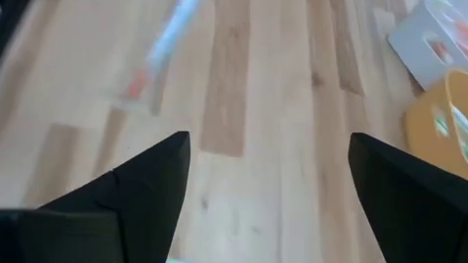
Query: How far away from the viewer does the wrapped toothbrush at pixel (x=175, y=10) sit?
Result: 37.7 centimetres
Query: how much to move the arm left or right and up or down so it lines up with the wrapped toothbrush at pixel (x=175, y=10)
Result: left 8.8 centimetres, up 1.0 centimetres
